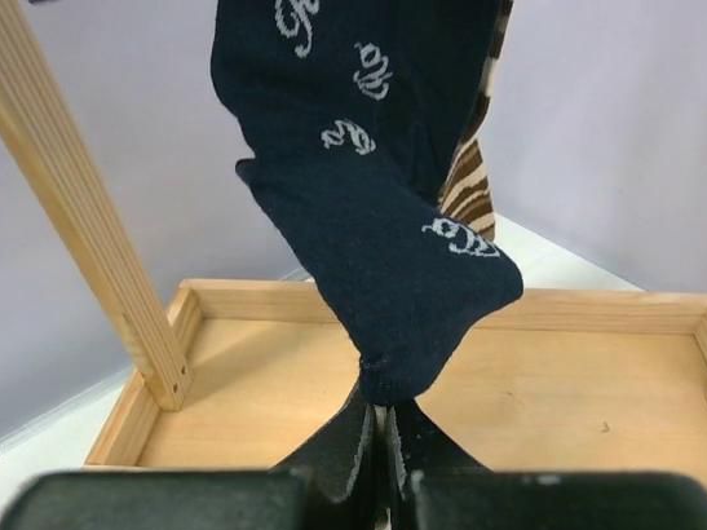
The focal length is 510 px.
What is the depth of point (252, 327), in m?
0.558
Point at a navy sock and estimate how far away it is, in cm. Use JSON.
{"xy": [406, 277], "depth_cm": 12.3}
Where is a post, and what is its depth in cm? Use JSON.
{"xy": [18, 91], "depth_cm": 28.1}
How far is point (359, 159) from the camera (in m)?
0.135
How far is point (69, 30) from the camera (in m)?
0.392
